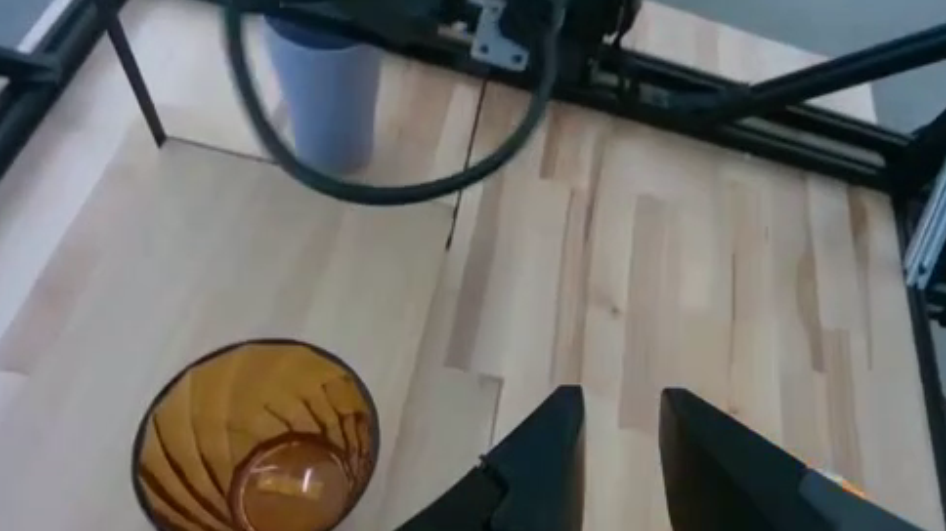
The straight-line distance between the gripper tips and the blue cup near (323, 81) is 0.38 metres.
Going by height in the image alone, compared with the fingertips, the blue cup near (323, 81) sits higher.
